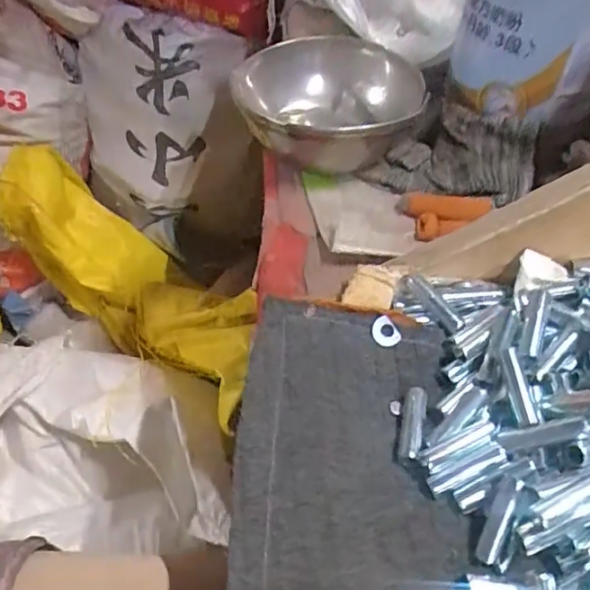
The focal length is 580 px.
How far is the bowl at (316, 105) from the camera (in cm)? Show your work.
Opposite edges: (233, 100), (427, 100)
Physical span ≈ 15.8 cm
Span in the image = 427 - 233 = 194 px
Distance = focal length · physical span / span in the image = 580 · 15.8 / 194 = 47.2 cm
